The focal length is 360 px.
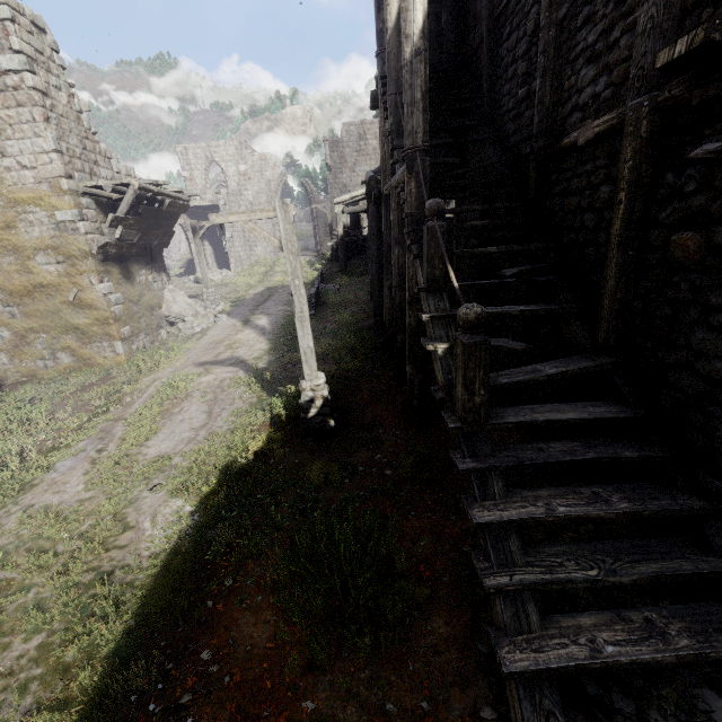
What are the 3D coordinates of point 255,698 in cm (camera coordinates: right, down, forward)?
(-105, 336, 359)

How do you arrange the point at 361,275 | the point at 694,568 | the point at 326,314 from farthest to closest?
the point at 361,275 > the point at 326,314 > the point at 694,568

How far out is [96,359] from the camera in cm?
1360

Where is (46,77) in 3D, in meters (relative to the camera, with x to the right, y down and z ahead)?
(-10.04, -9.06, 11.53)

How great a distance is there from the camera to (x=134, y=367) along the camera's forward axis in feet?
42.3

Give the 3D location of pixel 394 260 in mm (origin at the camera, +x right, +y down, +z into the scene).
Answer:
(831, -2522, 9016)

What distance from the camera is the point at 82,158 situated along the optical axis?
1280 centimetres

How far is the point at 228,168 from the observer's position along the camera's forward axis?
108ft

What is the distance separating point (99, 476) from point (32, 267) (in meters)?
9.74

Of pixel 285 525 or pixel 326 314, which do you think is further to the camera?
pixel 326 314

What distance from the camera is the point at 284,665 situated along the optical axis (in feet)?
12.6

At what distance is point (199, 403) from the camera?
32.4 feet

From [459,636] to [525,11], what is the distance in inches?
372

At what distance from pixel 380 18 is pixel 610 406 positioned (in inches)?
421

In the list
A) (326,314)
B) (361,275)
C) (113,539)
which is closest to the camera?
(113,539)

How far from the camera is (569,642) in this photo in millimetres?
3012

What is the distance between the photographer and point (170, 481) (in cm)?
669

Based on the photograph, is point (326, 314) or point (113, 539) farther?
point (326, 314)

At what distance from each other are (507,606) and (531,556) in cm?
52

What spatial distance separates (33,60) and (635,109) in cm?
1620

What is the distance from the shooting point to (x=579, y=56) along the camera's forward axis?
493cm

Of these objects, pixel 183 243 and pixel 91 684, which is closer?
pixel 91 684

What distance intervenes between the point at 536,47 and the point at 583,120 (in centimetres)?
225
